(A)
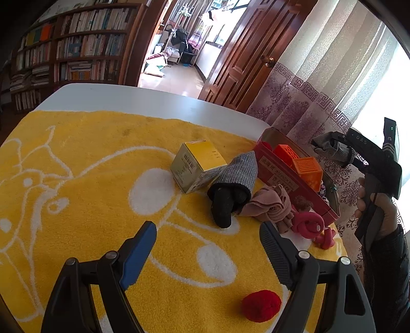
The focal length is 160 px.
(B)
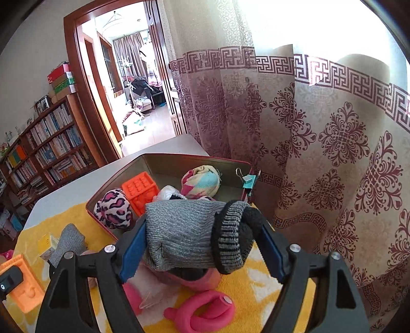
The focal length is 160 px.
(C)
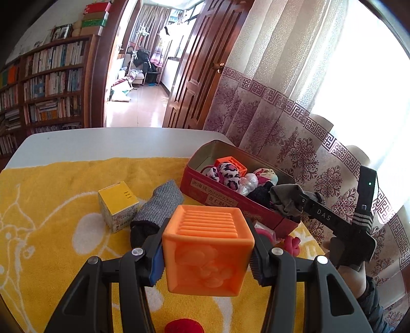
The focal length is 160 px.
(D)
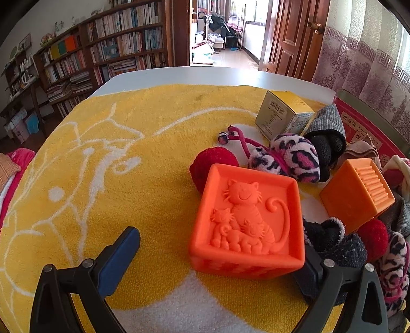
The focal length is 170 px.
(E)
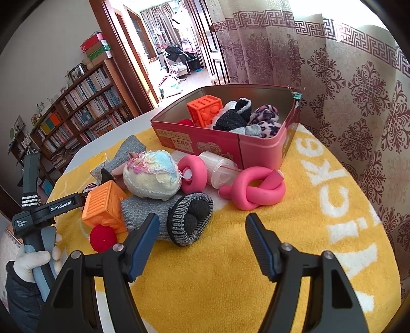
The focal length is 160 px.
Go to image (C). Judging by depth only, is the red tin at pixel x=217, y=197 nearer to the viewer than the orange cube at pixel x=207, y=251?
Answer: No.
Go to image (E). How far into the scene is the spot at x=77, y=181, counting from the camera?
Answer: About 35.1 cm.
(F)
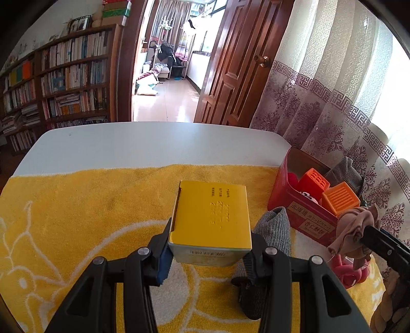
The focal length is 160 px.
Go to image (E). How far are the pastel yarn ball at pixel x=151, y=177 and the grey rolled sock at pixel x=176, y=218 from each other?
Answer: About 4.4 cm.
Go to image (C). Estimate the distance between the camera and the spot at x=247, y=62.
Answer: About 54.0 cm.
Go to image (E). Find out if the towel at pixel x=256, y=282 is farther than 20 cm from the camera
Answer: No.
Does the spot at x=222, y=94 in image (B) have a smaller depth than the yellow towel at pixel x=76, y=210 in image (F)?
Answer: No.
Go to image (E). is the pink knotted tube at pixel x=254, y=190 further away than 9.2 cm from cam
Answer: Yes.
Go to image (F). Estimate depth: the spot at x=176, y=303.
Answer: About 11.5 cm.
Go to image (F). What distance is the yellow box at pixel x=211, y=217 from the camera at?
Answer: About 8.2 cm.
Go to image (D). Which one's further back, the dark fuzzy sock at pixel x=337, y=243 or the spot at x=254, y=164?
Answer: The spot at x=254, y=164.
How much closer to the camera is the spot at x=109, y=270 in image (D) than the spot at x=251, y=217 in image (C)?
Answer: 21.0 cm.
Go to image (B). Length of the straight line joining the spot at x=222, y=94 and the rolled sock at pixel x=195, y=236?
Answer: About 32.0 cm.
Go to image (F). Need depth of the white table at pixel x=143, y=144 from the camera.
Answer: About 29.2 cm.
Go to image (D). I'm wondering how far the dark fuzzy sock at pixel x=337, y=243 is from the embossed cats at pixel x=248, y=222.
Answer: About 6.9 cm.
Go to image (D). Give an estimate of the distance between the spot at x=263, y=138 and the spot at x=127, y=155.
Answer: About 15.9 cm.
